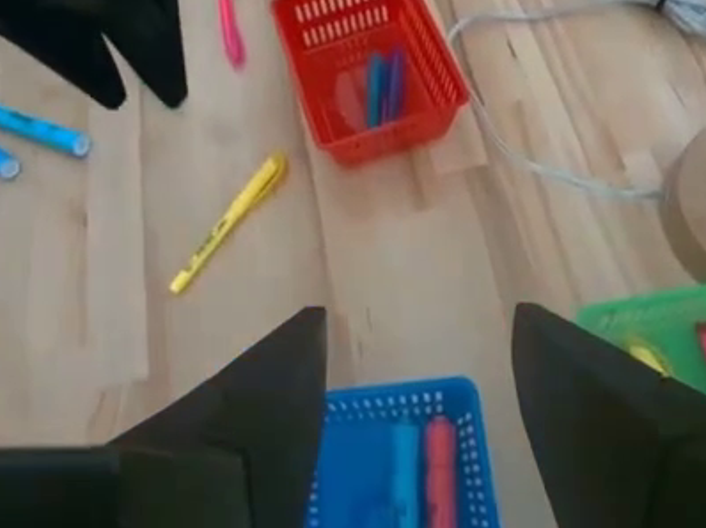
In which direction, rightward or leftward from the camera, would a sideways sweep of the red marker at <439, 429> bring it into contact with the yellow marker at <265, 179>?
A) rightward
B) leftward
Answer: B
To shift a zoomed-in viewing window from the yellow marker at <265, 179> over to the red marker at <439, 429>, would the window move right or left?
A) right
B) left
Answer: A
